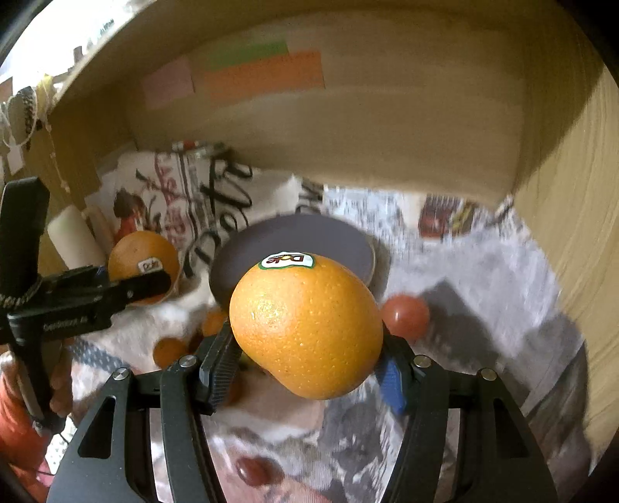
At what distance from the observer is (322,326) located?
68mm

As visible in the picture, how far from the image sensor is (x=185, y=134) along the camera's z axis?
0.391 m

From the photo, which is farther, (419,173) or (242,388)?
(419,173)

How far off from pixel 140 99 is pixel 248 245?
43.7cm

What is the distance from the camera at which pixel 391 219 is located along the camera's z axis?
1.175 feet

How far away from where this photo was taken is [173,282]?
0.568ft

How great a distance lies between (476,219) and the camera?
31.9cm

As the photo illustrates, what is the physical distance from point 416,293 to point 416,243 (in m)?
0.097

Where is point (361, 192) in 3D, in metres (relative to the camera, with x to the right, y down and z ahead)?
(0.094, -0.103, 0.371)

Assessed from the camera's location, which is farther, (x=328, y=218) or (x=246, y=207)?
(x=246, y=207)

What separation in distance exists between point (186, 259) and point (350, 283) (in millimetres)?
312

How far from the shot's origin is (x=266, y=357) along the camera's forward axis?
7.3cm

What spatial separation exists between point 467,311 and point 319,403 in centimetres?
17.4

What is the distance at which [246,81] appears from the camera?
0.300 m

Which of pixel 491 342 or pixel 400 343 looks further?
pixel 491 342

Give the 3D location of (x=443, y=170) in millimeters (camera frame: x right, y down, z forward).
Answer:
(214, -132, 304)

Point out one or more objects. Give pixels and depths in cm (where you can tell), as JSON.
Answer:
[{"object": "dark red fruit", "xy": [253, 469]}, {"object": "red tomato", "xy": [404, 315], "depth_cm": 17.9}, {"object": "plate", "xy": [293, 240], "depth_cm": 32.0}]

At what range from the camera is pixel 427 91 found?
0.237 meters
